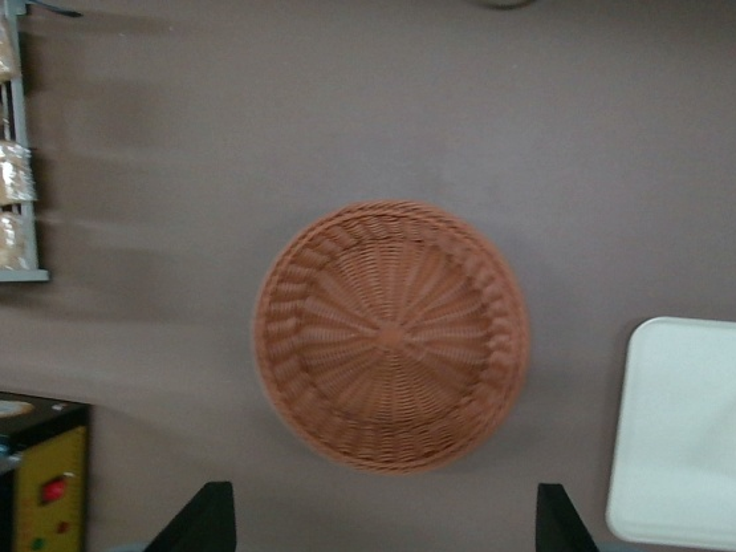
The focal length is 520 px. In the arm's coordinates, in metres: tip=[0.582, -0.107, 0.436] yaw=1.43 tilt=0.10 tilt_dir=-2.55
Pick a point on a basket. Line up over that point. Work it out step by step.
Basket: at (390, 324)
Where the gripper would land: (440, 337)
Offset right in the picture ≈ -0.057 m
Offset up in the picture ≈ 0.016 m
Picture right, in the arm's axes = (cos(yaw), sin(yaw)) = (cos(1.43), sin(1.43)) = (0.140, 0.990)
Picture up, in the arm's axes = (-sin(yaw), cos(yaw)) = (-0.990, 0.140)
Move = offset right × picture right + offset up × picture up = -0.057 × (0.140, 0.990) + 0.016 × (-0.990, 0.140) = (-0.024, -0.054) m
New position = tip + move = (0.582, -0.107) + (-0.024, -0.054) = (0.558, -0.161) m
Distance to move = √((-0.024)² + (-0.054)²) = 0.059 m
Lined up before the move (within 0.02 m)? 0.059 ≥ 0.02, so no
